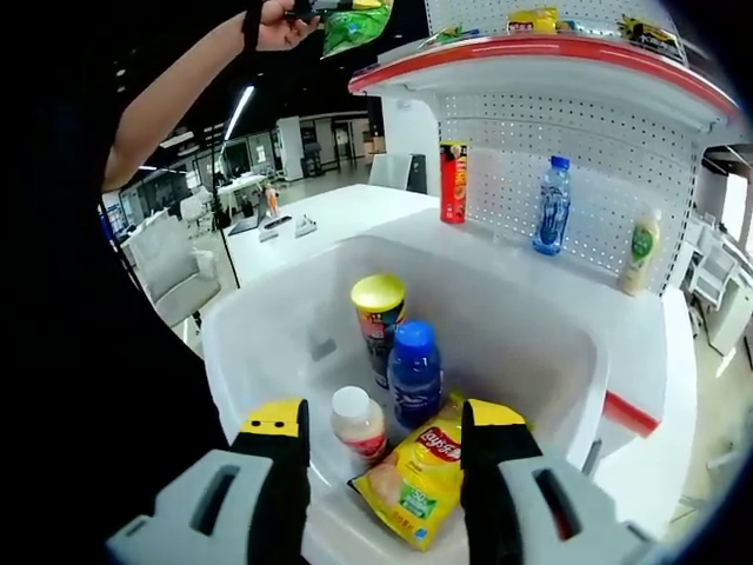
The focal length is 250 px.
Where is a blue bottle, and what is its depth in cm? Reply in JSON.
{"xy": [414, 371], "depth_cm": 25.7}
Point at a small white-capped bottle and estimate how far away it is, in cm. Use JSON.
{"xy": [355, 423], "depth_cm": 21.7}
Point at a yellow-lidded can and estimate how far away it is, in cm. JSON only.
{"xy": [380, 308], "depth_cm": 29.5}
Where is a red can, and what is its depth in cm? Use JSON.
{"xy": [453, 180], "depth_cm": 54.7}
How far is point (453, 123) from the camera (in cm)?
57.0
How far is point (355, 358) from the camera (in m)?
0.477
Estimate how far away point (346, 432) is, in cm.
22.2
